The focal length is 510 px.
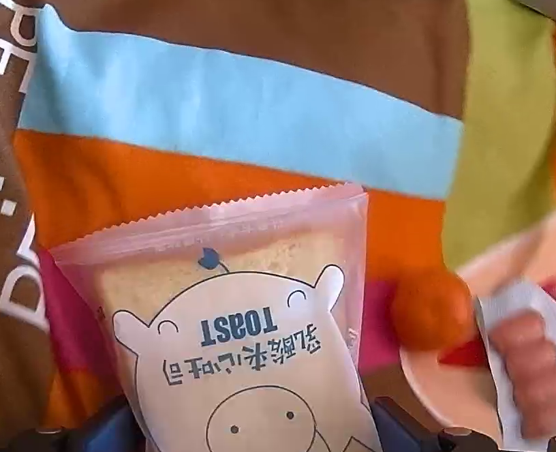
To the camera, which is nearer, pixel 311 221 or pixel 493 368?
pixel 311 221

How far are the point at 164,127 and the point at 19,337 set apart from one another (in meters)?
0.086

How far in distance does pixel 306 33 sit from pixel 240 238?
11.4 centimetres

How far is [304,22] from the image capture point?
0.698 ft

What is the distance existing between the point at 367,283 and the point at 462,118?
0.097 meters

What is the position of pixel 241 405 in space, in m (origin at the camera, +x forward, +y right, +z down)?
(0.117, -0.009, 0.043)

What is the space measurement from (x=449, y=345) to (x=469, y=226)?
0.071 m

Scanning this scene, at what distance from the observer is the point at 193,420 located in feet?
0.371

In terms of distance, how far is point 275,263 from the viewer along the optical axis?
138 millimetres

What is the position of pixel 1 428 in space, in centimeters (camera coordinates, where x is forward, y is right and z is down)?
(11.4, -7.4, 5.2)

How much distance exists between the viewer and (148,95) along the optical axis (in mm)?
172

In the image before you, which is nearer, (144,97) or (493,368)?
(144,97)

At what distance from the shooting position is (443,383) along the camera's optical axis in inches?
8.16

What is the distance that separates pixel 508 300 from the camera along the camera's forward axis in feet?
0.763

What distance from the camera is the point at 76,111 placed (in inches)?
6.31

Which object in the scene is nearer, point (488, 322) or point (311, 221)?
point (311, 221)

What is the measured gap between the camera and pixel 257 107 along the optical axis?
19.0cm
